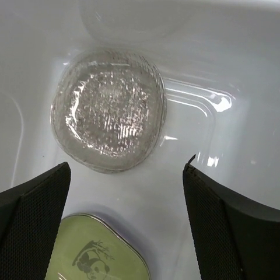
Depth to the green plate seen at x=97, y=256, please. 30.2 centimetres.
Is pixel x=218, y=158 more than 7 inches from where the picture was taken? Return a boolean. True
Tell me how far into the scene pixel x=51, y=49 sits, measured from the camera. 28.4 centimetres.
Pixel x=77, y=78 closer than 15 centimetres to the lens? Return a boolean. False
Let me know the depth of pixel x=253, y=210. 7.6 centimetres.
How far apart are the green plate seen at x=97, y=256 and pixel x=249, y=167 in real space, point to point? 22.8 centimetres.
